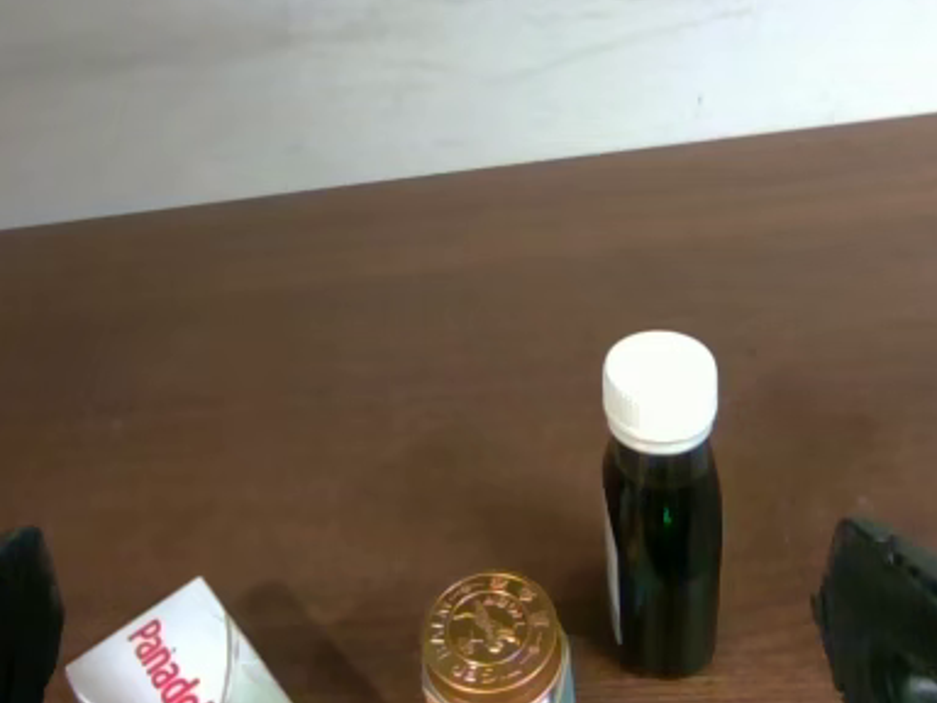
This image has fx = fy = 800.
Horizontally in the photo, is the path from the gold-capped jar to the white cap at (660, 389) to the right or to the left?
Right.
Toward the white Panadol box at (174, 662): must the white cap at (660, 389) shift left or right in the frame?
Left.
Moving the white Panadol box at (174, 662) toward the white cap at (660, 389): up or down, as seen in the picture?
Up.
